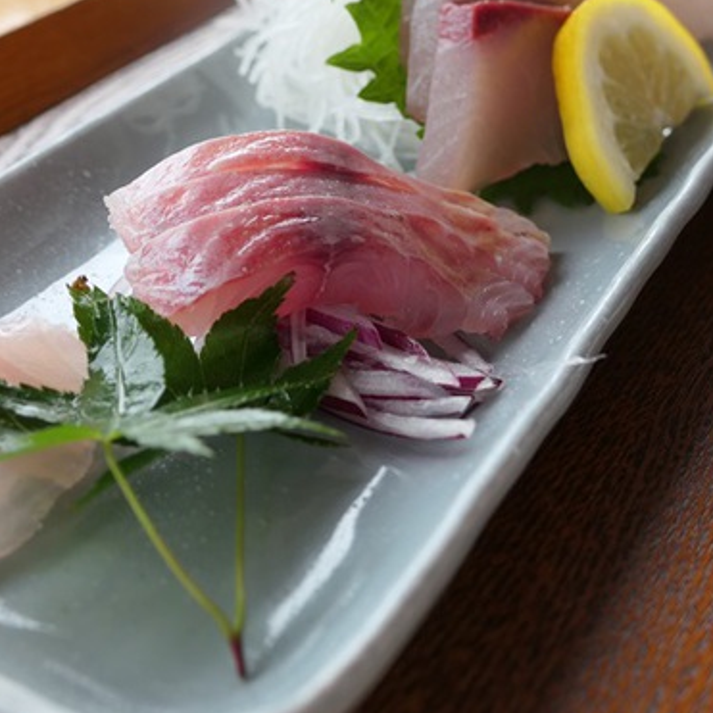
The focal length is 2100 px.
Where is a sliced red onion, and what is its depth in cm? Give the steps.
Position in the image: (394, 375)
Edge pixels: (281, 331), (475, 404)
Apparent size = √((475 - 281)² + (404 - 331)²) = 207 px
Physical size ≈ 3.6 cm
Distance = focal length × physical size / apparent size = 2100 × 3.6 / 207 = 36.5 cm
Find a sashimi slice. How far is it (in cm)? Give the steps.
Position in the image: (325, 239)
Edge pixels: (110, 212), (544, 266)
Apparent size = √((544 - 110)² + (266 - 212)²) = 437 px
Physical size ≈ 7.7 cm
Distance = focal length × physical size / apparent size = 2100 × 7.7 / 437 = 37.0 cm
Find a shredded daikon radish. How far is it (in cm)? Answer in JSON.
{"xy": [304, 54], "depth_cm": 45.8}
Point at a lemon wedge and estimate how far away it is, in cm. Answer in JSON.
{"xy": [623, 87], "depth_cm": 43.1}
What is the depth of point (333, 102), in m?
0.455
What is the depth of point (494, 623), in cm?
33.3
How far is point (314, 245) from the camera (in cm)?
36.3
